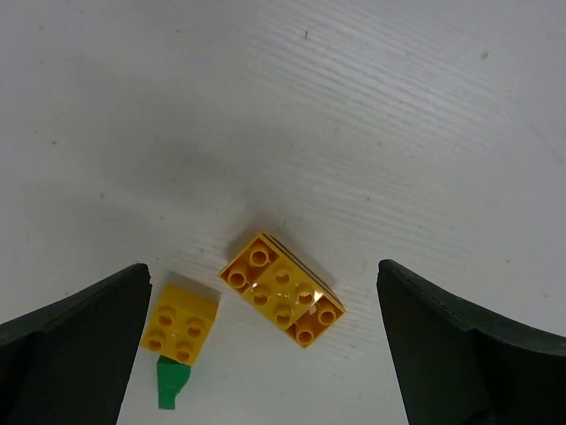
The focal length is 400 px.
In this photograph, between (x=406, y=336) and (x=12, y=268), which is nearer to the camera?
(x=406, y=336)

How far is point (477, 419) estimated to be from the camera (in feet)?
0.246

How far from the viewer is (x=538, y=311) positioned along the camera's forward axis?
0.757ft

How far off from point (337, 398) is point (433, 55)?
202mm

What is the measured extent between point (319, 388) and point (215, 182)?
141 millimetres

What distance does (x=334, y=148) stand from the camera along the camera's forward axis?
0.202 meters

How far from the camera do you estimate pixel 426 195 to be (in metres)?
0.210

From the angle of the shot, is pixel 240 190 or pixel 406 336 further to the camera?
pixel 240 190

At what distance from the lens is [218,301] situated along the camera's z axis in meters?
0.223

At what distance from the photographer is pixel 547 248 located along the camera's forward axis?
220 mm

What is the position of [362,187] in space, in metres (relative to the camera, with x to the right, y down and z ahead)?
(0.041, -0.013, 0.208)

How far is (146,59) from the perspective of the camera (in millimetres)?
188

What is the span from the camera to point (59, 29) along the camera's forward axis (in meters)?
0.183

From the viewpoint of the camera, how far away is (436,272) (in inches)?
8.74

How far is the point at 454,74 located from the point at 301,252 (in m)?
0.118

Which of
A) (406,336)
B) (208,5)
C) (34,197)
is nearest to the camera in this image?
(406,336)

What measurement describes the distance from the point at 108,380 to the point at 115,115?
5.19 inches

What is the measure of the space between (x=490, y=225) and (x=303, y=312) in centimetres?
11.2

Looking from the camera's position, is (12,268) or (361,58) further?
(12,268)

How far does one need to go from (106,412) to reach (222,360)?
12.9 centimetres

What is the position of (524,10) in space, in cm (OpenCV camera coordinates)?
(11.4, -9.5, 18.8)

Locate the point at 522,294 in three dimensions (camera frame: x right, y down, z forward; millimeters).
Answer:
(138, 47, 227)

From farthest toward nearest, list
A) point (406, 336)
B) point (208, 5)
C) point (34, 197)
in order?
point (34, 197) → point (208, 5) → point (406, 336)
